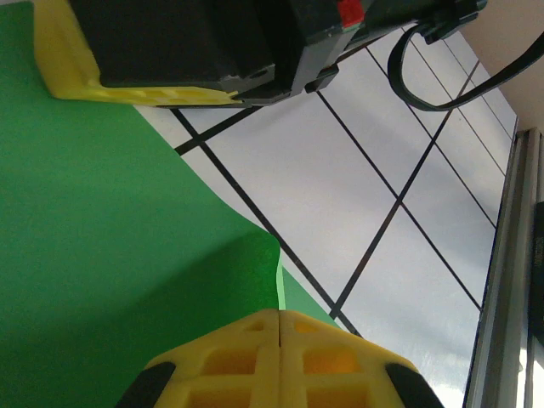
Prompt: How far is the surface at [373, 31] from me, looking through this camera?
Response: Roughly 10.3 cm from the viewpoint.

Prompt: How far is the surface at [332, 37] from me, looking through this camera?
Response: Roughly 7.1 cm from the viewpoint.

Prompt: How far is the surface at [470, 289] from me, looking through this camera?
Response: Roughly 23.5 cm from the viewpoint.

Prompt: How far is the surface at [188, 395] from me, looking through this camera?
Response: Roughly 5.6 cm from the viewpoint.

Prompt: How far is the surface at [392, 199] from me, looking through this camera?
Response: Roughly 21.9 cm from the viewpoint.

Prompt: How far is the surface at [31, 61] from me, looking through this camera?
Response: Roughly 11.8 cm from the viewpoint.

